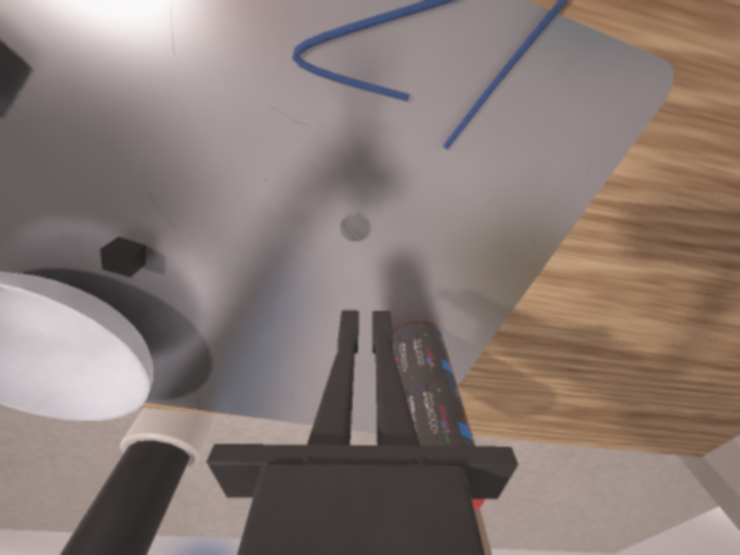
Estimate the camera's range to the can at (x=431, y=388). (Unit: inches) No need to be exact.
8
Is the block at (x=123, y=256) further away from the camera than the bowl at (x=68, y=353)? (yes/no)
no
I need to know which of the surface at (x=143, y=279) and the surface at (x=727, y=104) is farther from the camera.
surface at (x=143, y=279)
